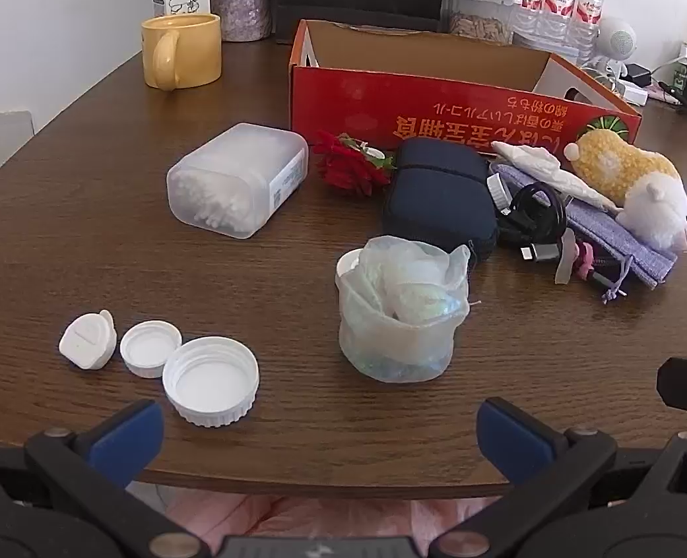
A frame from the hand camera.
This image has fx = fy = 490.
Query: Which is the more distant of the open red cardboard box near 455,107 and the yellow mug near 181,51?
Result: The yellow mug is further away.
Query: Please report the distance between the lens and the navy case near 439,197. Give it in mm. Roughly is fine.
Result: I'd estimate 304mm.
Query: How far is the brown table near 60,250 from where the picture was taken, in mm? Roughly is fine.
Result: The camera is 280mm from the brown table near 60,250.
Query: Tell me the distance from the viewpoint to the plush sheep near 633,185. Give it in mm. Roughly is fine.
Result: That's 328mm.
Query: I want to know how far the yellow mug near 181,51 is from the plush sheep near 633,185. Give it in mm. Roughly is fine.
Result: It comes to 470mm.
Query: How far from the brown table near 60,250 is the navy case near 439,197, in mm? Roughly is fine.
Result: My estimate is 246mm.
